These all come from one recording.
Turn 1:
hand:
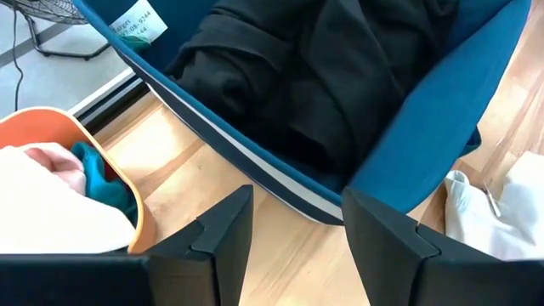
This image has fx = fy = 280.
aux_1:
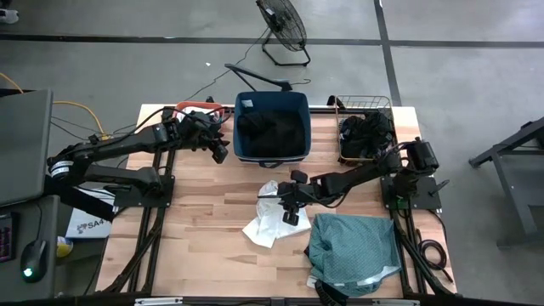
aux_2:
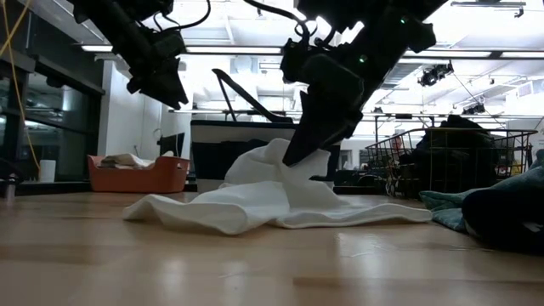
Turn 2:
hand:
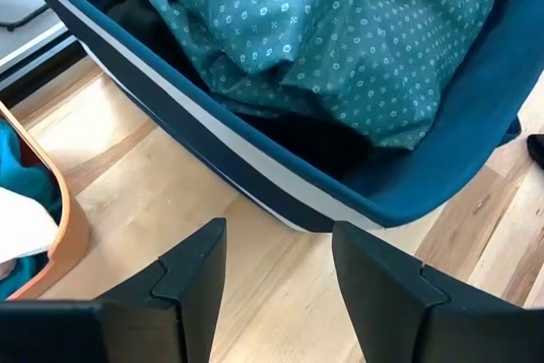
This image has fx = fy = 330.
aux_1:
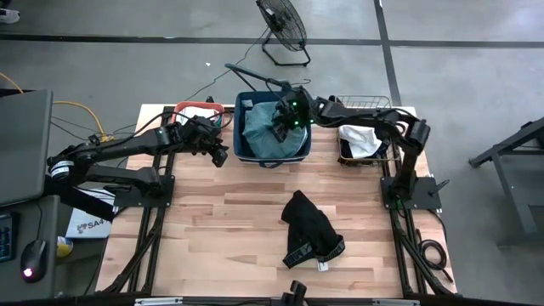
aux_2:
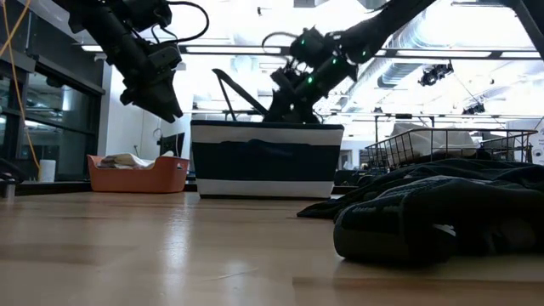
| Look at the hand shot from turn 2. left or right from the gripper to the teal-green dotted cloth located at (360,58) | Right |
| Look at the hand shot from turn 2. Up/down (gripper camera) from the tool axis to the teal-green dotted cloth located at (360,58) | Up |
